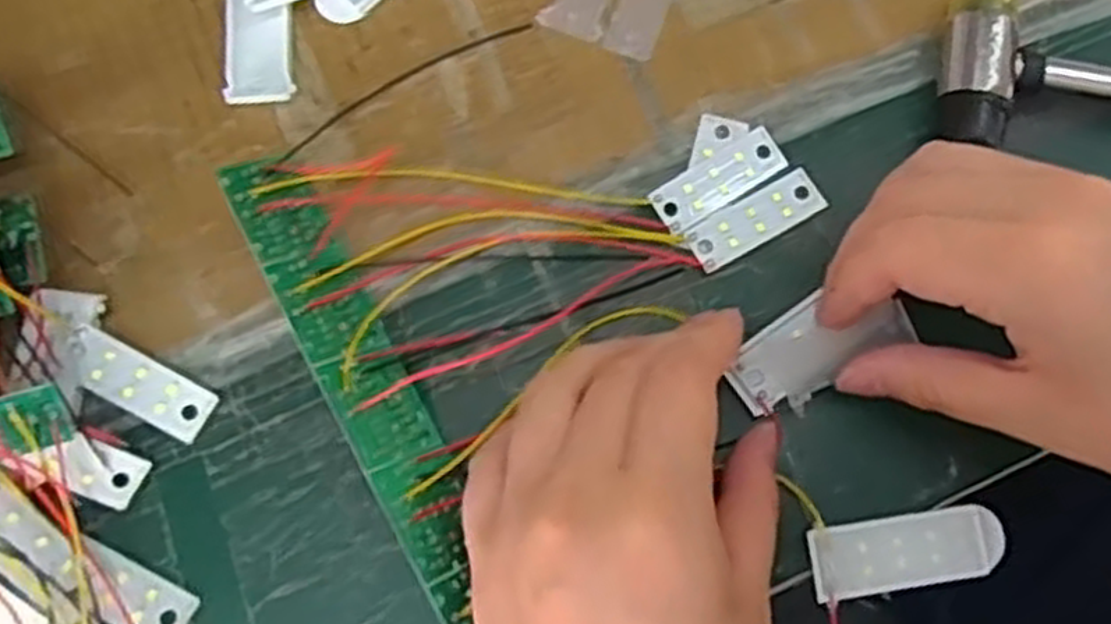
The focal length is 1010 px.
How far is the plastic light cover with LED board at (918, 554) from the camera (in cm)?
29.6
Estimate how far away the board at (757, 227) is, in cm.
32.5
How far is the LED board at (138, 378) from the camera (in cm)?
30.2
